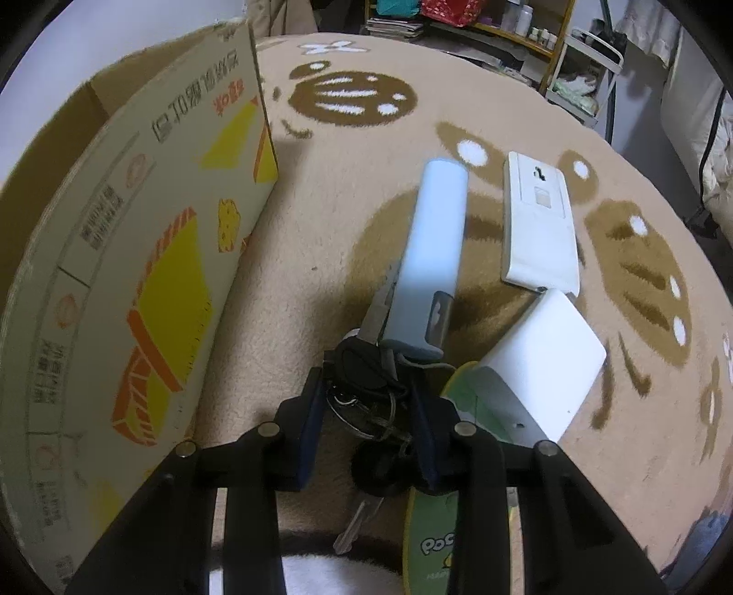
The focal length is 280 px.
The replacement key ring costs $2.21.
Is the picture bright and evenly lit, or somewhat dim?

Somewhat dim

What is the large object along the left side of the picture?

A printed cardboard box

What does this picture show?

A black gripper is over a bunch of keys and a few small items on a beige and brown patterned cloth, with a printed cardboard box on the left and shelves in the background.

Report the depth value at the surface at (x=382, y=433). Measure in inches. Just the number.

4.4

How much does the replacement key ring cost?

$2.21

